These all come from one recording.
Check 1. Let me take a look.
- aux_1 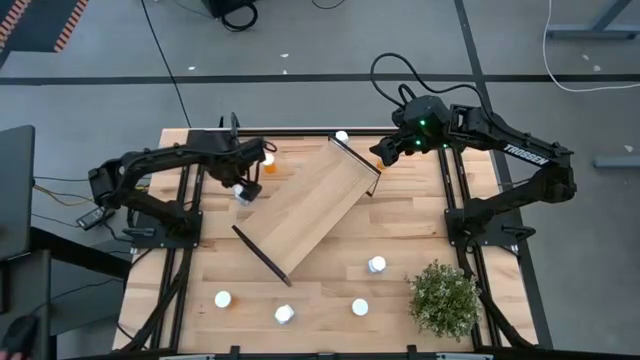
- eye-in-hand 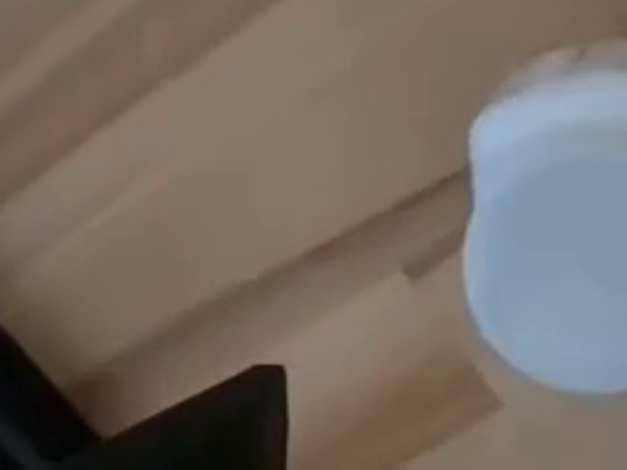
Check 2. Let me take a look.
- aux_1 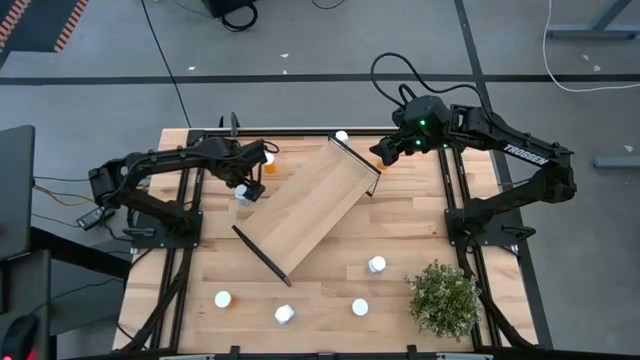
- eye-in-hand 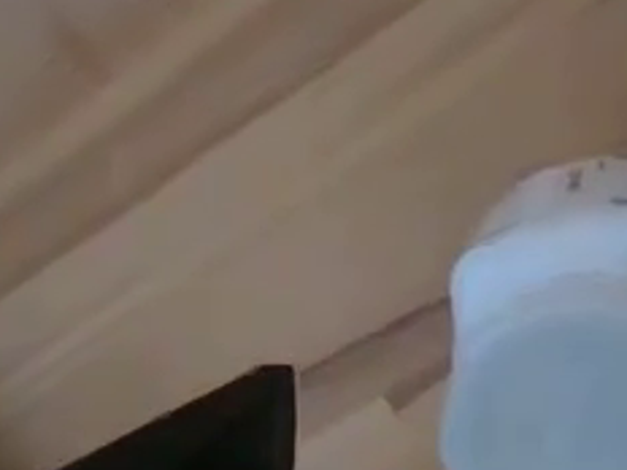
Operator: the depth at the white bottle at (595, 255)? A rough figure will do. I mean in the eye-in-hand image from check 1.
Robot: 117 mm
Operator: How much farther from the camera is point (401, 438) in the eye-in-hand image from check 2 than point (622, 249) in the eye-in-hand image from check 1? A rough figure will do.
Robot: 89 mm
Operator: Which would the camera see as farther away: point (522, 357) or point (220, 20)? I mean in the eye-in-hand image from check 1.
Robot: point (220, 20)
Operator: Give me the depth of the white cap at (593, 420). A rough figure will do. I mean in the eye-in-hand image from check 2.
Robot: 102 mm
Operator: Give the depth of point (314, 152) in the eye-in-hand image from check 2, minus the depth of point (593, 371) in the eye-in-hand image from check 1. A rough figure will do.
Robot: 71 mm
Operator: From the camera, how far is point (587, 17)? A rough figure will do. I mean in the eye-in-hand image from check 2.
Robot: 169 mm
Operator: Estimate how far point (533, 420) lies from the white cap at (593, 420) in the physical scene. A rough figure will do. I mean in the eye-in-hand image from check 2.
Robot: 7 mm
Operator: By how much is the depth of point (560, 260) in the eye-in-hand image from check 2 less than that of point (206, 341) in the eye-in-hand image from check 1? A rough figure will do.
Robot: 127 mm
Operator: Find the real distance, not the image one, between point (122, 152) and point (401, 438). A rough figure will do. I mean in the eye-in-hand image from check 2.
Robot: 89 mm
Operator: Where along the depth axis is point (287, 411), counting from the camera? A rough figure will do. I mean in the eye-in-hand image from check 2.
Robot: 106 mm
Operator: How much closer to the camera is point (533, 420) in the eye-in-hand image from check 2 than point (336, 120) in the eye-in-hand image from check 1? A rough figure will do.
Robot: 106 mm
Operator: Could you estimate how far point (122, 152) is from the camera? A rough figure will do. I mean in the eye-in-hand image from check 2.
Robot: 208 mm
